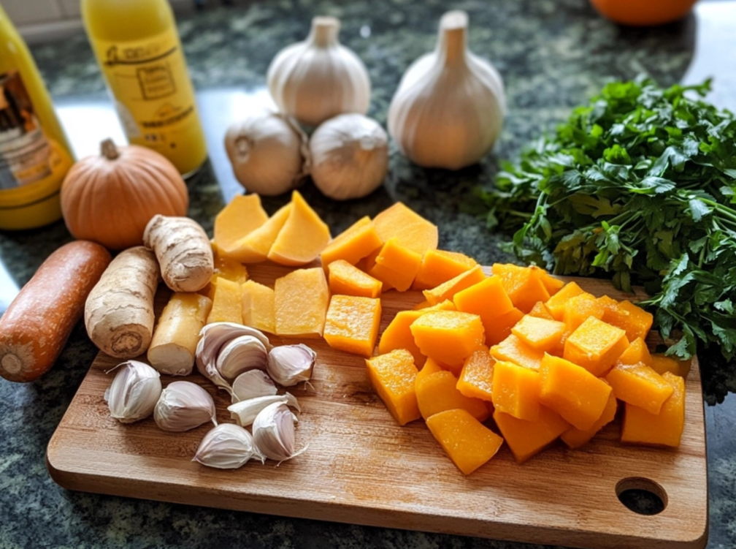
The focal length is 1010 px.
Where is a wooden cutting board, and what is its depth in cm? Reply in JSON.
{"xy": [396, 463], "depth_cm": 42.3}
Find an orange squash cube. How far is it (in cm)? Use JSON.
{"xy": [464, 438], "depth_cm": 41.9}
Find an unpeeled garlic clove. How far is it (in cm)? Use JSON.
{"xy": [226, 447], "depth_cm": 42.0}
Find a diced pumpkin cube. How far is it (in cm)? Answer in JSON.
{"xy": [572, 392], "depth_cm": 40.9}
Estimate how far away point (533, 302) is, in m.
0.468
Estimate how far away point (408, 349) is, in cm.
46.1
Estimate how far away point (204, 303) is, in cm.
47.7
